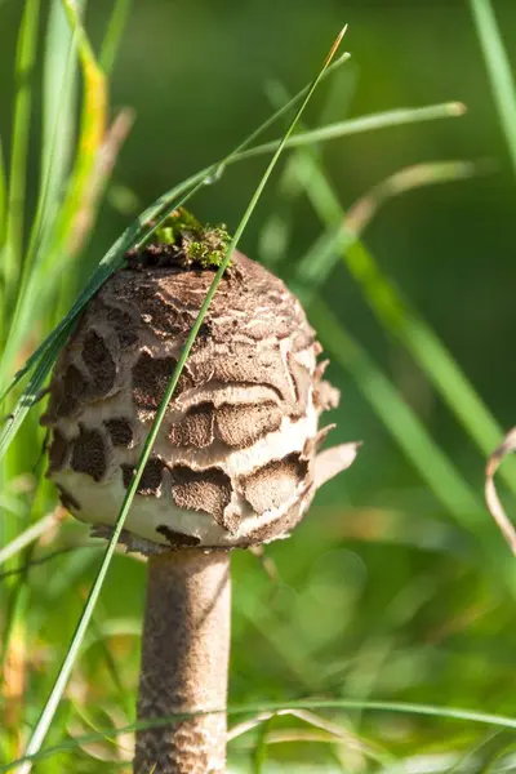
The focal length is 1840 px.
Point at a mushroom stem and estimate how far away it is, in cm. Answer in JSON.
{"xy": [186, 662], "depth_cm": 36.4}
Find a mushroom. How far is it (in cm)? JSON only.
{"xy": [194, 458], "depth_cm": 33.3}
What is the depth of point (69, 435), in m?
0.342
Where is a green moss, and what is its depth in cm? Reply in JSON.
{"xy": [194, 239], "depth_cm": 35.4}
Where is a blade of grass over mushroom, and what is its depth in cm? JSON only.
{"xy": [148, 443], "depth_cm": 32.2}
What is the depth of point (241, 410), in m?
0.334
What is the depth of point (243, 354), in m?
0.334
